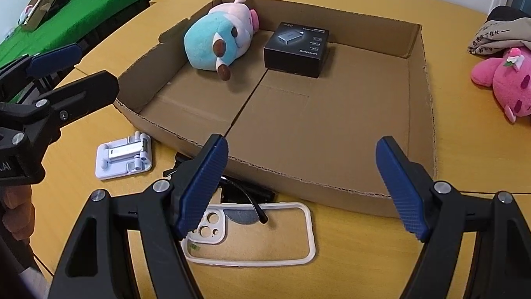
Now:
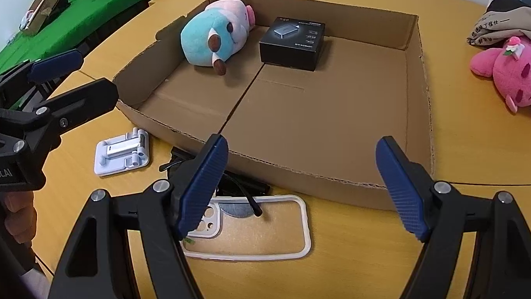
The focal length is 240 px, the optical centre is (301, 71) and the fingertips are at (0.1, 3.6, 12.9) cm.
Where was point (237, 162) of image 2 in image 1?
[242, 169]
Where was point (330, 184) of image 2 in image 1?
[336, 193]
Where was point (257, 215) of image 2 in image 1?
[263, 222]
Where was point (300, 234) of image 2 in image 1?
[305, 241]
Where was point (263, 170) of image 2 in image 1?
[269, 178]
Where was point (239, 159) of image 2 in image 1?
[245, 167]
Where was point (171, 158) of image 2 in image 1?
[175, 164]
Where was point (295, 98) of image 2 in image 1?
[299, 105]
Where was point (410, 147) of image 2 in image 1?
[411, 153]
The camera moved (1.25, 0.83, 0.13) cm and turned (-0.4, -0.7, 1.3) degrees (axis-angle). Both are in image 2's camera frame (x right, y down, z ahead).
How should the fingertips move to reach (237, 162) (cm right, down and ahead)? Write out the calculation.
Same point in image 1: (242, 169)
Lens distortion: too large to triangulate
Estimated depth ≈ 22.8 cm
Right of the camera ≈ -6.5 cm
Down from the camera ≈ 9.3 cm
From the fingertips = (right, down, depth) - fingertips = (-6.5, 9.3, 22.8) - (0.1, 3.6, 12.9) = (-6.6, 5.7, 9.9) cm
Between the fingers? no
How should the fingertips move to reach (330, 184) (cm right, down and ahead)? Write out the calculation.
Same point in image 1: (336, 193)
Lens distortion: too large to triangulate
Estimated depth ≈ 20.2 cm
Right of the camera ≈ 2.7 cm
Down from the camera ≈ 10.3 cm
From the fingertips = (right, down, depth) - fingertips = (2.7, 10.3, 20.2) - (0.1, 3.6, 12.9) = (2.6, 6.7, 7.3) cm
Between the fingers? no
